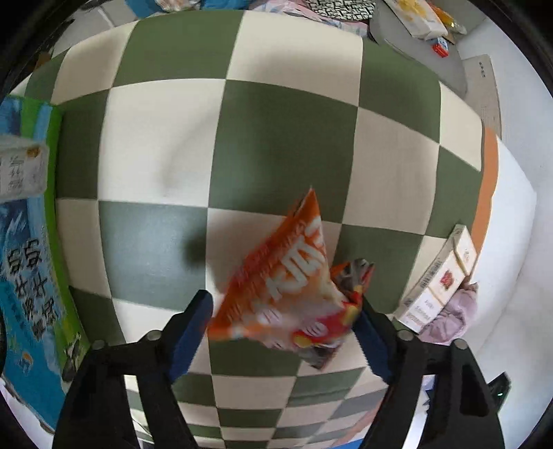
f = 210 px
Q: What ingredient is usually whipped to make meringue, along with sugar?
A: Egg whites
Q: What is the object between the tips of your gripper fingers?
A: It's a crumpled orange-and-red snack wrapper with pale lettering.
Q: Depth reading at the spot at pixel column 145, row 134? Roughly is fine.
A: 0.09m
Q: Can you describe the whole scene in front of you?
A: I'm looking down at a green-and-cream checkered surface, with a crumpled orange-and-red wrapper near my dark, ridged gripper fingers. A blue-and-green package is on the left, and a small white box and a crumpled pinkish item are on the right. More assorted items are partly visible along the top edge.
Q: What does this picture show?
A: It shows a robot gripper over a checkered surface, at a crumpled orange packet, with other packages and small items around the edges.
